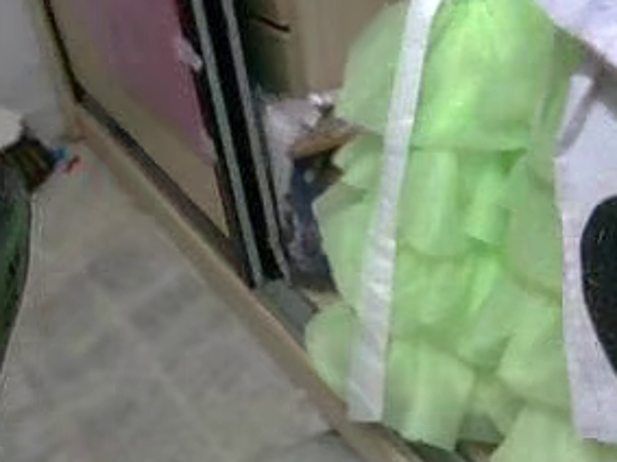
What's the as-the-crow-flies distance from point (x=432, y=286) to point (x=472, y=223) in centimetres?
7.0 centimetres
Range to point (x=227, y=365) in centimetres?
124.1 centimetres
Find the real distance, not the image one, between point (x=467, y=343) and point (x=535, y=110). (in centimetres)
24.0 centimetres
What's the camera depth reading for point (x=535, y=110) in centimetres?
64.1 centimetres
